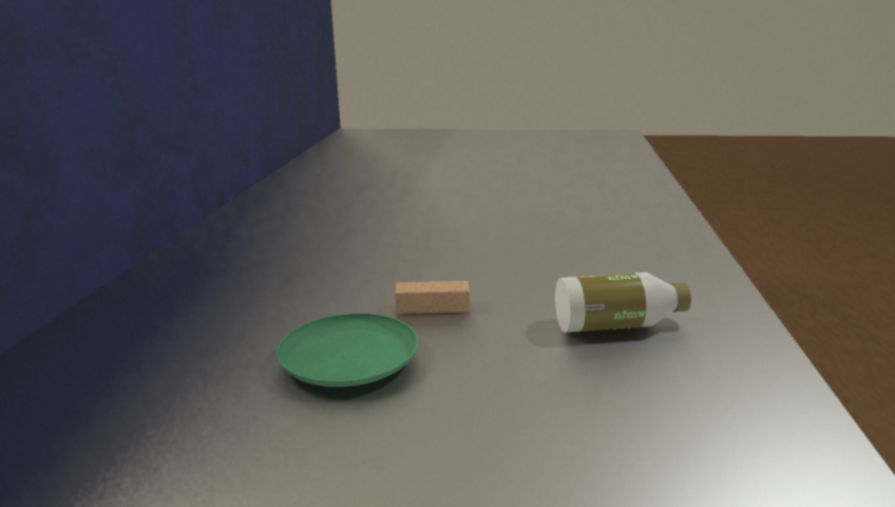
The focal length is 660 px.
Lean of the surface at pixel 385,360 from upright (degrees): 90°
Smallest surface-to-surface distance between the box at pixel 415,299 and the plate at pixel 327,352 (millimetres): 37mm
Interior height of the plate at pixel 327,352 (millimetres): 13mm
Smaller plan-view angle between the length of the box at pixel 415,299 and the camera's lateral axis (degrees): 1°
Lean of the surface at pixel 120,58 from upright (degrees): 0°
